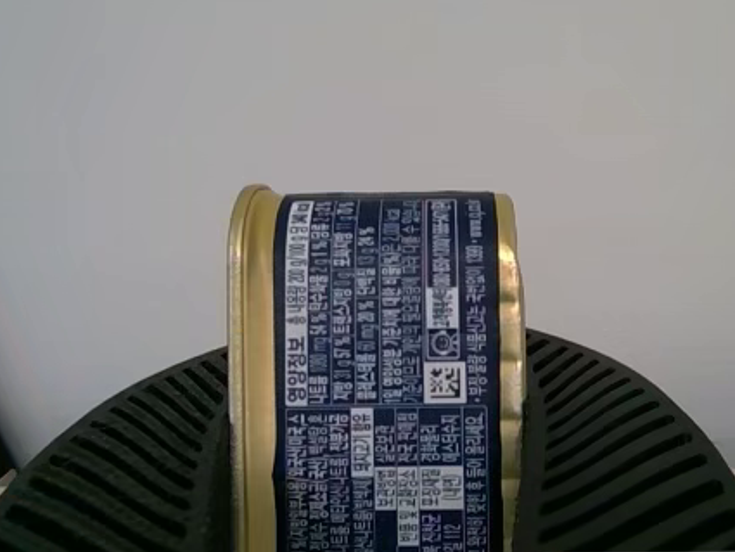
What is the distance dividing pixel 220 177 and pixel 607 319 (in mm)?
219

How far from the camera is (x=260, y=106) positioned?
0.350m

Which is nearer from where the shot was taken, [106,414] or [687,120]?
[106,414]

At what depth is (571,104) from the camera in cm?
30.8

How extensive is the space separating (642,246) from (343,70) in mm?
170

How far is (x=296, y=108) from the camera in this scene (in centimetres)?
34.6

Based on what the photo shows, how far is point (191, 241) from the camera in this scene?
0.395 m

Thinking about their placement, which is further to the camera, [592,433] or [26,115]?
[26,115]

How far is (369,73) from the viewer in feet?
1.078

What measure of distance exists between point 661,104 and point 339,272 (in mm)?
248

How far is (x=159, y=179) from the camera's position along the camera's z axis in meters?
0.384

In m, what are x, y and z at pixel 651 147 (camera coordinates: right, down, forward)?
(0.132, -0.060, 0.306)

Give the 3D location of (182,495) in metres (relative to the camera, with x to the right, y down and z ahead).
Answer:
(-0.024, 0.028, 0.088)

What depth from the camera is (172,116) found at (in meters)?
0.366

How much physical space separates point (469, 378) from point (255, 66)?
27.8 cm

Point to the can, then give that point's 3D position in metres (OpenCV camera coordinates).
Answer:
[386, 431], at (0.003, 0.023, 0.100)

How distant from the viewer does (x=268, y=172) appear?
14.35 inches

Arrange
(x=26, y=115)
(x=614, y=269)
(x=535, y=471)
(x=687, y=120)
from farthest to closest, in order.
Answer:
(x=26, y=115) → (x=614, y=269) → (x=687, y=120) → (x=535, y=471)
